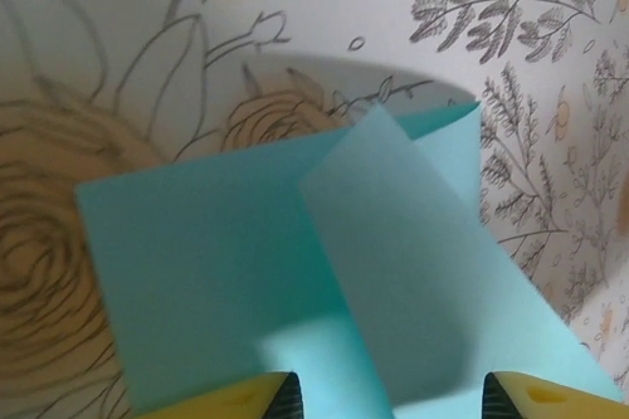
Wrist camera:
Distance from the fingertips to the paper plane at pixel (215, 277): 4.0 centimetres.
